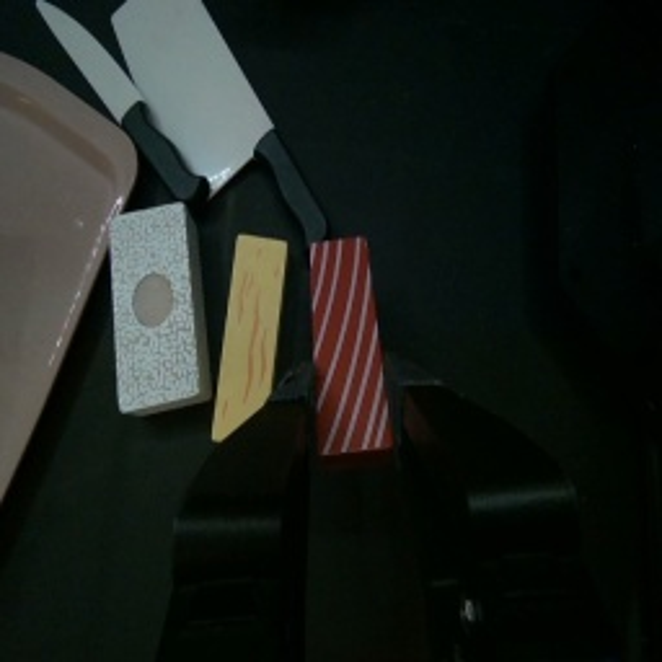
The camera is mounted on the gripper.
**Point to the pink tray. Format: JSON**
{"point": [40, 236]}

**Do you see a yellow block anywhere? Format: JSON**
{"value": true}

**what is distance of the black table at pixel (492, 184) to the camera
[cm] Format: JSON**
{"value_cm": 19.8}

